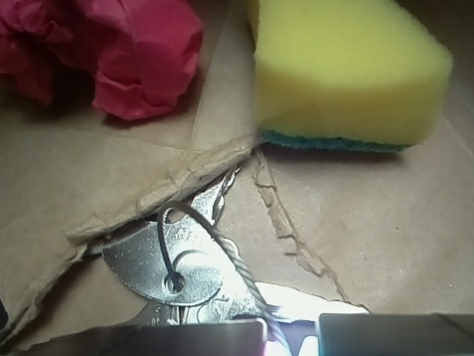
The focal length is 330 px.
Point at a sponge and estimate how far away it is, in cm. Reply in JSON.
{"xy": [353, 74], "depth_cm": 6.9}
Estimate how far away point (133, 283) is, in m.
0.087
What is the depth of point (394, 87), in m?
0.072
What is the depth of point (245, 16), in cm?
10.6
